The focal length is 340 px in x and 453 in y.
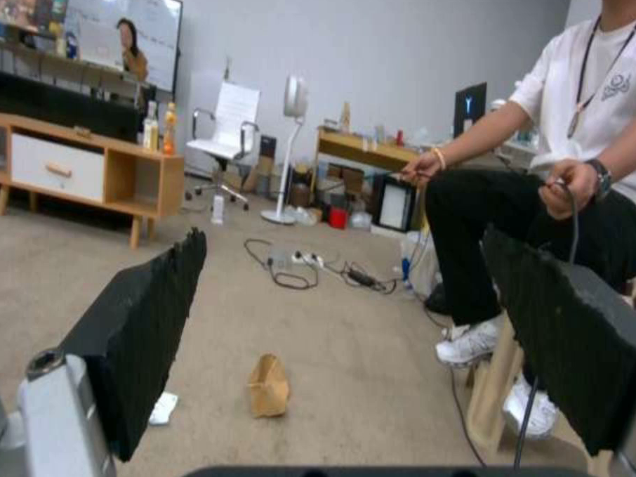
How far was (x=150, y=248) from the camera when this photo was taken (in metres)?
1.833

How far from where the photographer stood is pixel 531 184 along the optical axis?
104.5 centimetres

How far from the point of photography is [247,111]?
3.354 metres

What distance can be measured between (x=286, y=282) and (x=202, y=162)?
10.255 ft

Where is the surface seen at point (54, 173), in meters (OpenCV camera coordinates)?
(-1.311, -0.241, 1.706)

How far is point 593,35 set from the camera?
975mm

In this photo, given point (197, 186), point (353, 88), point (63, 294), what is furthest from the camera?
point (353, 88)

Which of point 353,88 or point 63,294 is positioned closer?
point 63,294

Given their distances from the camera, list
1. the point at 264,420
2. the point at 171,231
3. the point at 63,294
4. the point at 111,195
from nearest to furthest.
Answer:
1. the point at 264,420
2. the point at 63,294
3. the point at 111,195
4. the point at 171,231

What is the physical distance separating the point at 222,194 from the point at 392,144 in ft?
6.351

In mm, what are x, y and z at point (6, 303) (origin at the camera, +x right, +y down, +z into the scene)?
(-1000, 158, 1101)

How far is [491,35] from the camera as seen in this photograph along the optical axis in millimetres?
4562

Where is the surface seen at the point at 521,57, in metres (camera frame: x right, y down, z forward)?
(2.770, -1.836, 4.604)

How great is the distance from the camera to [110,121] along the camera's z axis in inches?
75.85

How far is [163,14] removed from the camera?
4276 millimetres

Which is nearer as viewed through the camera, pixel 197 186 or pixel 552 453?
pixel 552 453

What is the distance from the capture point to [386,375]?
123.6cm

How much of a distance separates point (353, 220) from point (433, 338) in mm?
2183

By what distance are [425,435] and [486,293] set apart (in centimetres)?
38.5

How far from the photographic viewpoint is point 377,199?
3981 millimetres

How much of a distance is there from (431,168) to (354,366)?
0.593 m

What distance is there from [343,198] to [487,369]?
295.1 cm
